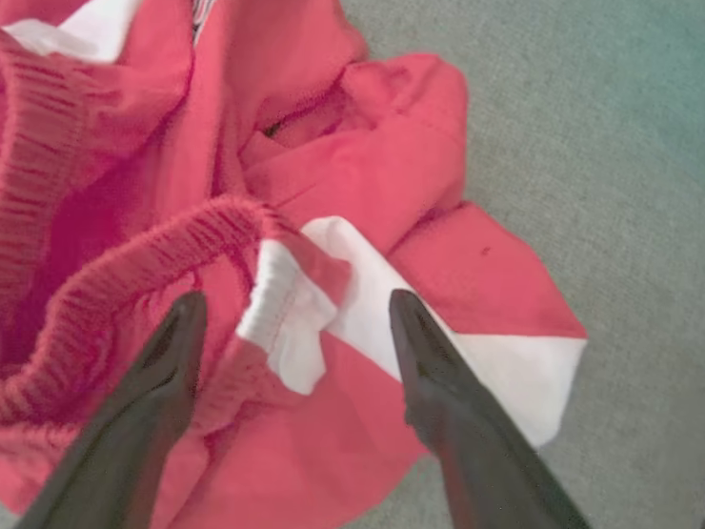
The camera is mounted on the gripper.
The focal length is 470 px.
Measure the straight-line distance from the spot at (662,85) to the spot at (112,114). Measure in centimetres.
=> 23.9 cm
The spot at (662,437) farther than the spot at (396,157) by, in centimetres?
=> 6.6 cm
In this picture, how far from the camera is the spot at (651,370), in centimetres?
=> 20.4 cm
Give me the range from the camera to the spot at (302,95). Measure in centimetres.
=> 14.8 cm
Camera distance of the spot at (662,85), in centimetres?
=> 22.9 cm
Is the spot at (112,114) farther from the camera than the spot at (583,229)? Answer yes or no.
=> No
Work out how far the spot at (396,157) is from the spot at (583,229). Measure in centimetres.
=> 10.8 cm
